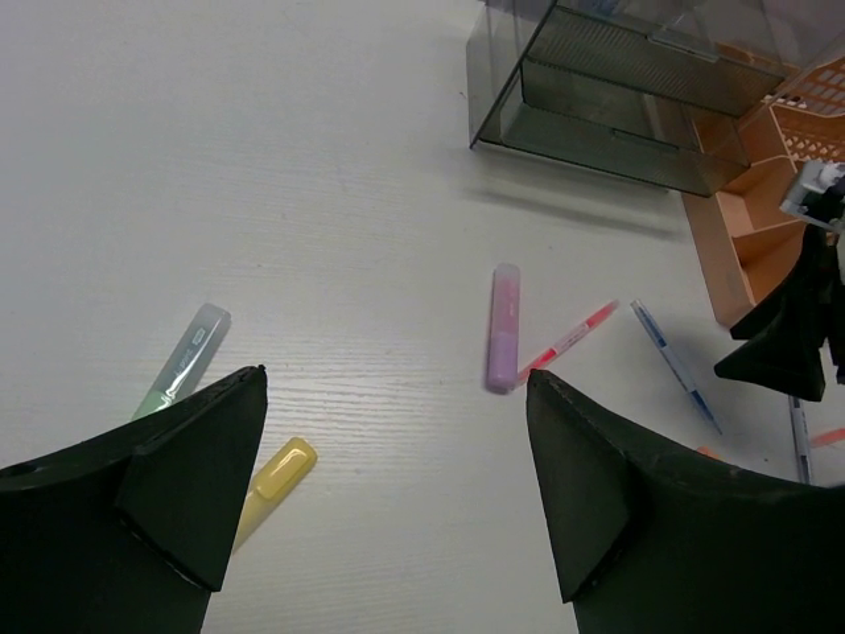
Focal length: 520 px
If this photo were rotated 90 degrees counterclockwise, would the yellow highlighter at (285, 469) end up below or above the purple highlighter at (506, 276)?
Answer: below
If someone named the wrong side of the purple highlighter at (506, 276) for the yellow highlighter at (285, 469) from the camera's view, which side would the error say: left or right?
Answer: right
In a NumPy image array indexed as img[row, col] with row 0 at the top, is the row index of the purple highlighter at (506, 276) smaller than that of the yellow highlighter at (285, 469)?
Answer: yes
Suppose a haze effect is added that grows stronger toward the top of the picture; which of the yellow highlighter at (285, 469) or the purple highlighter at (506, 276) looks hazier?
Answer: the purple highlighter
